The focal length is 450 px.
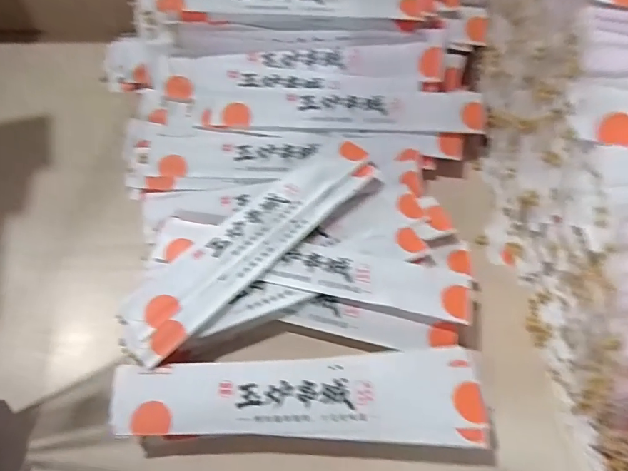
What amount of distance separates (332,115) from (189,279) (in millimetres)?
226

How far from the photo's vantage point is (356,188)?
44.9 cm

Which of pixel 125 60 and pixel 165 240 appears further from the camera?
pixel 125 60

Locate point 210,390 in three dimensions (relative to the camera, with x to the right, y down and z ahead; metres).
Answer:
(-0.082, 0.123, 0.347)

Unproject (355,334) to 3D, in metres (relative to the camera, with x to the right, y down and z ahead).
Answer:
(0.034, 0.086, 0.402)

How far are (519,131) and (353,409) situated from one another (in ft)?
1.002

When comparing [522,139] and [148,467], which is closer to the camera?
[148,467]

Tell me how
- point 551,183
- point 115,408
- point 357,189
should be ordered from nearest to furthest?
1. point 115,408
2. point 551,183
3. point 357,189

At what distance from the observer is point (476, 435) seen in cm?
35.6

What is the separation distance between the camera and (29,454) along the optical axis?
336mm

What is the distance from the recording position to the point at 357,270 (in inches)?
16.09

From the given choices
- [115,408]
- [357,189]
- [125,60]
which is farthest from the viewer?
[125,60]

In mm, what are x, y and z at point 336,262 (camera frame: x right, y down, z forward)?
(18, 24, 412)

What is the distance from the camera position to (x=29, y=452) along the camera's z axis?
337 millimetres

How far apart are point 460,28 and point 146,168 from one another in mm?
368

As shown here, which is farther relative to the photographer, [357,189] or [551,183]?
[357,189]

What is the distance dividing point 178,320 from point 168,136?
8.27 inches

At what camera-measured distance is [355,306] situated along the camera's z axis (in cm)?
40.4

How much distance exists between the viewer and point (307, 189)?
441mm

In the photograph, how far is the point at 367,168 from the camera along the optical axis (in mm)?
461

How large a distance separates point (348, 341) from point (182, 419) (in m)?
0.155

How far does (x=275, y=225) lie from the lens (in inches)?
16.52

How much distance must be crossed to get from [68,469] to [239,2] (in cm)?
46.1
